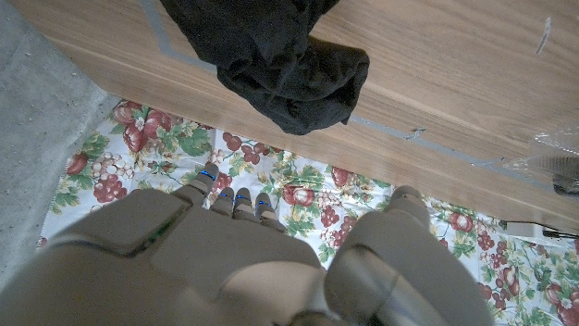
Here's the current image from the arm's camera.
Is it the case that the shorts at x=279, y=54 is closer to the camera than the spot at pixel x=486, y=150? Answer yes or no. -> Yes
